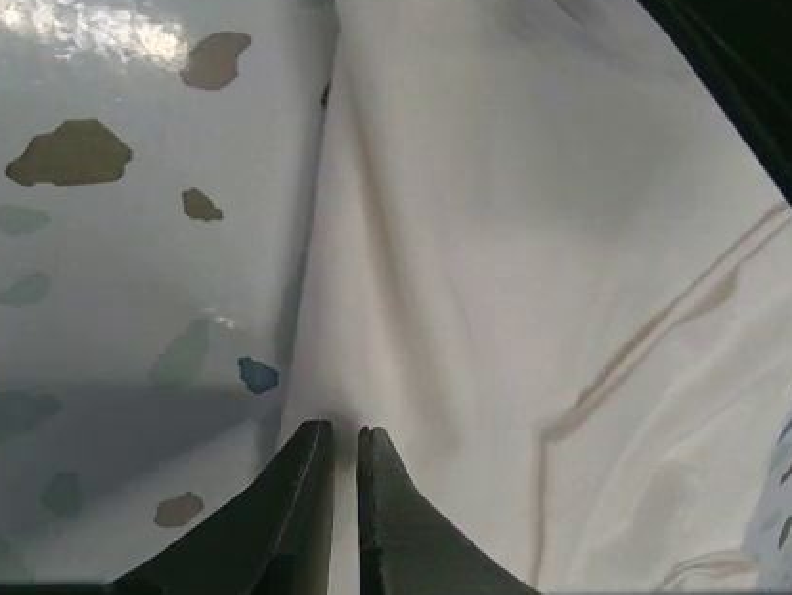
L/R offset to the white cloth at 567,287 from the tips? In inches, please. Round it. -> Roughly 2 inches right.
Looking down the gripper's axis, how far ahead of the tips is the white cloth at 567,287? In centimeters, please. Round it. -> The white cloth at 567,287: 6 centimeters.
